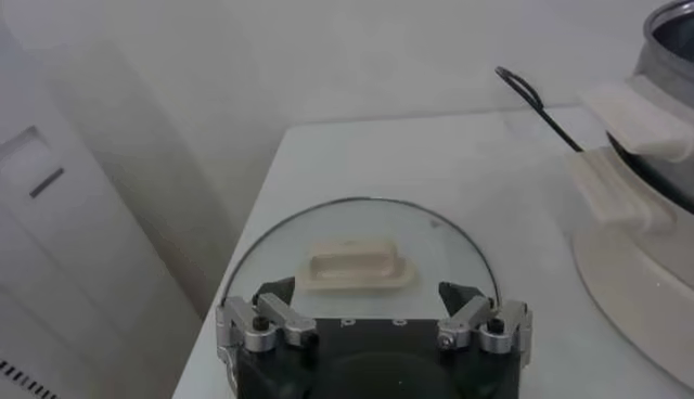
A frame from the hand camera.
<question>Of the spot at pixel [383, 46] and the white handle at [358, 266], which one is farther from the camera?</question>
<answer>I think the spot at pixel [383, 46].</answer>
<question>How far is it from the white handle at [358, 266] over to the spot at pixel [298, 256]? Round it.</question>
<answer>It's about 4 in.</answer>
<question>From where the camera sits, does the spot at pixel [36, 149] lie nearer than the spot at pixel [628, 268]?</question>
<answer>No.</answer>
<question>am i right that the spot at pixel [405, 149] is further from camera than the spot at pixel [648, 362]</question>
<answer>Yes.</answer>
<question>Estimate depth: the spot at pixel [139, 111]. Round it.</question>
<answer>About 25 in.</answer>
